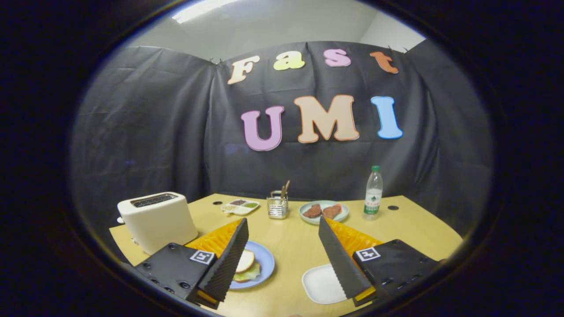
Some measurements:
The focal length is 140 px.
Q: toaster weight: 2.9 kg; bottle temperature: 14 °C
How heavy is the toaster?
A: The toaster weighs 2.9 kg.
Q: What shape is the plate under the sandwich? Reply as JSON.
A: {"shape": "round"}
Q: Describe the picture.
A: A two-jawed gripper reaches over a light wooden table holding a white toaster, plates of food, a metal utensil holder and a bottle, with colorful letters on a black curtain behind.
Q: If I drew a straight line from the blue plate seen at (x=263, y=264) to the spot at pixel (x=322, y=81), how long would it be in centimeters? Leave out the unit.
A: 105.2
